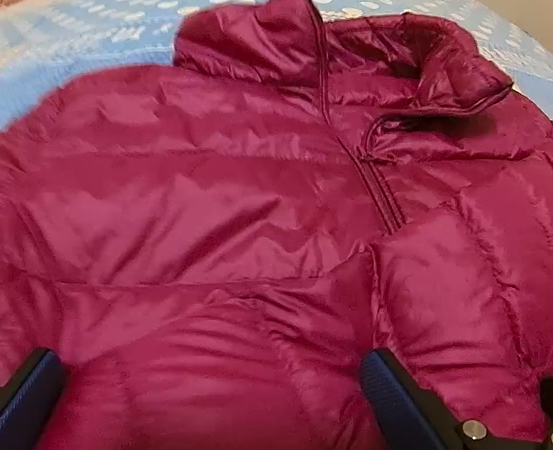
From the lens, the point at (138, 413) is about 7.8cm away.
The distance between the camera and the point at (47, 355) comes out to 7.8cm.
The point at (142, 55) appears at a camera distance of 28.6cm.
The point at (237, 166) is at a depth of 14.4cm.
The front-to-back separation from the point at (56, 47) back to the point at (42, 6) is 24.9cm.
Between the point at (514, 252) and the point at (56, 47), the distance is 45.5cm.
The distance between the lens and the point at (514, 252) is 11.1cm.
